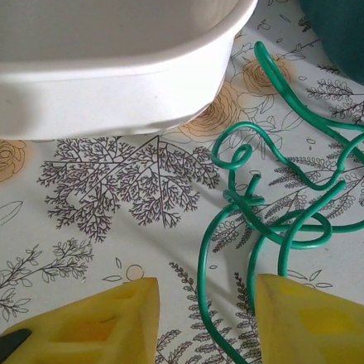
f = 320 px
The gripper's vertical error to the white tub near (99, 66), expressed in its own frame, is 5.8 centimetres up.
The scene depth at the white tub near (99, 66) is 9.9 centimetres.
The arm's lateral step to align the jaws with the white tub near (99, 66) is 3.3 centimetres to the left.
